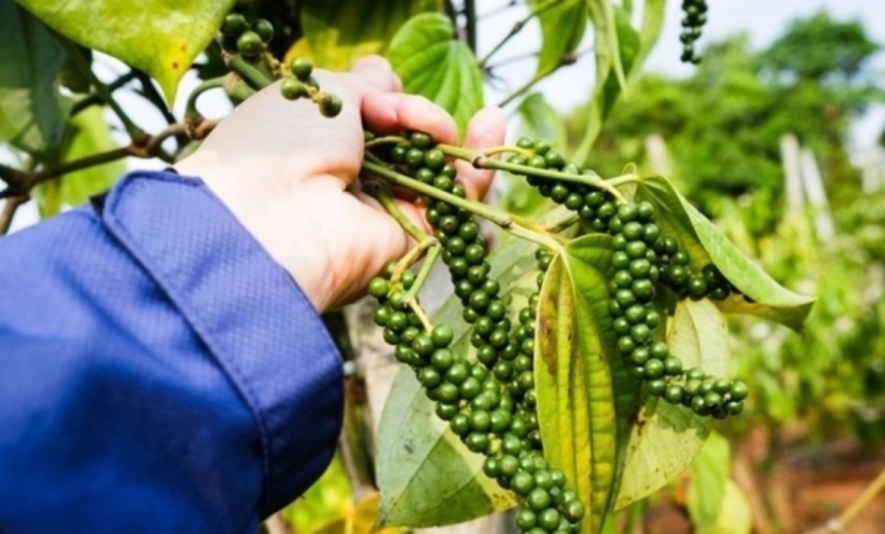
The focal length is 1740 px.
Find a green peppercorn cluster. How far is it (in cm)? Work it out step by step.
Location: (642, 283)
Edge pixels: (545, 142), (722, 416)
Apparent size = sqrt((722 - 545)**2 + (416 - 142)**2) = 326 px
True size ~ 12.4 cm
Depth = focal length * true size / apparent size = 1740 * 12.4 / 326 = 66.2 cm
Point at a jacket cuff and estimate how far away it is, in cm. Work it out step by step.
Location: (239, 322)
Edge pixels: (148, 174), (328, 460)
Apparent size = sqrt((328 - 148)**2 + (460 - 174)**2) = 338 px
True size ~ 12.0 cm
Depth = focal length * true size / apparent size = 1740 * 12.0 / 338 = 61.8 cm
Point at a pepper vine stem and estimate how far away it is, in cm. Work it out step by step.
Location: (471, 207)
Edge pixels: (363, 163), (561, 244)
Apparent size = sqrt((561 - 363)**2 + (244 - 163)**2) = 214 px
True size ~ 8.1 cm
Depth = focal length * true size / apparent size = 1740 * 8.1 / 214 = 65.9 cm
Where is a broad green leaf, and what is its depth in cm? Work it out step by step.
Location: (432, 440)
Edge pixels: (409, 525), (509, 239)
Apparent size = sqrt((509 - 409)**2 + (525 - 239)**2) = 303 px
True size ~ 12.5 cm
Depth = focal length * true size / apparent size = 1740 * 12.5 / 303 = 71.8 cm
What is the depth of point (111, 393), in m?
0.591
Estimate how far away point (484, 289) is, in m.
0.660
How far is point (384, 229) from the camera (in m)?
0.702
